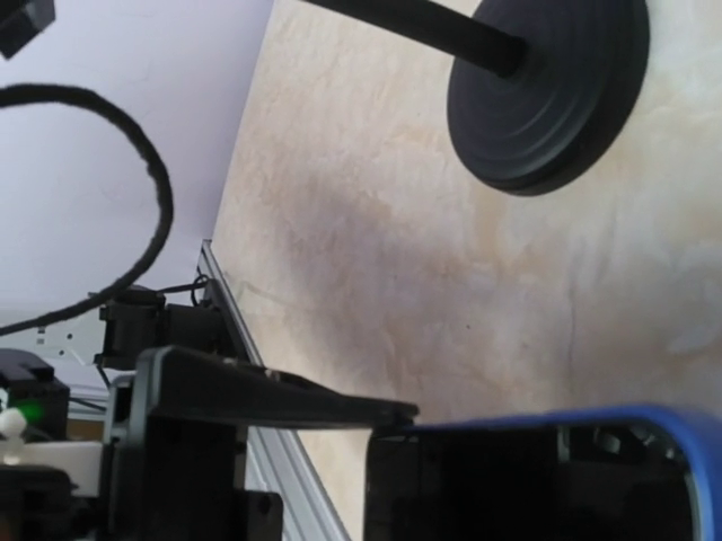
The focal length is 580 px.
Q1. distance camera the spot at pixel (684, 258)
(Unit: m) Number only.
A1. 0.172

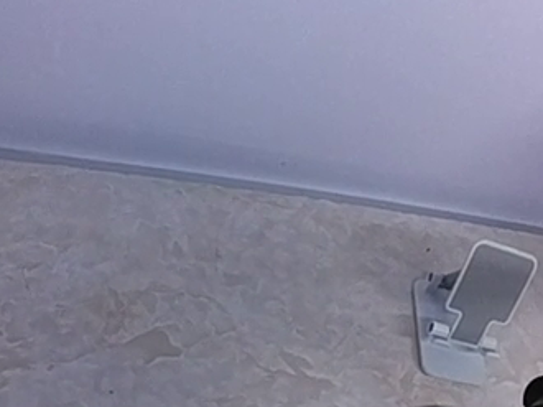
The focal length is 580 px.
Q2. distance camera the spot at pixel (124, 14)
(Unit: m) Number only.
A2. 0.480

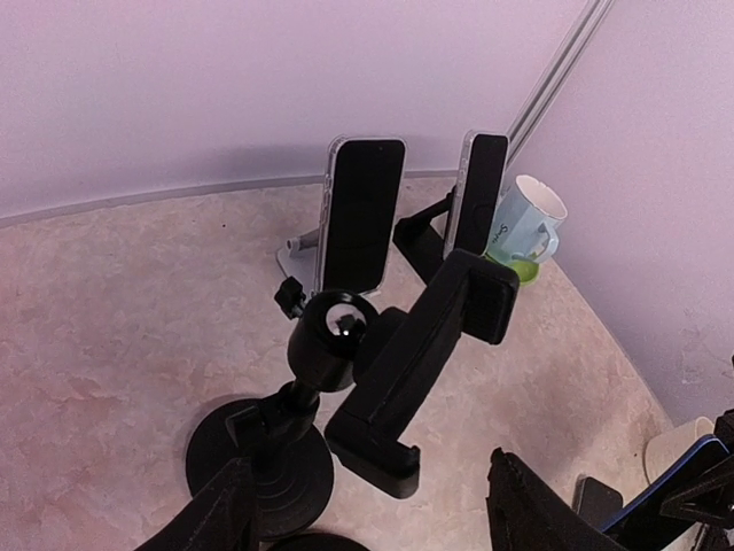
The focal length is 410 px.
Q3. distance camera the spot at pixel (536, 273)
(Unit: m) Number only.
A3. 0.544

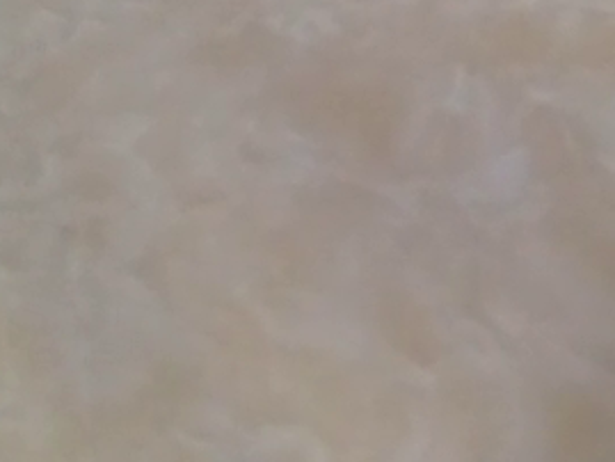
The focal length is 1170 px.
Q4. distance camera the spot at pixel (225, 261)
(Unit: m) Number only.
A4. 0.266

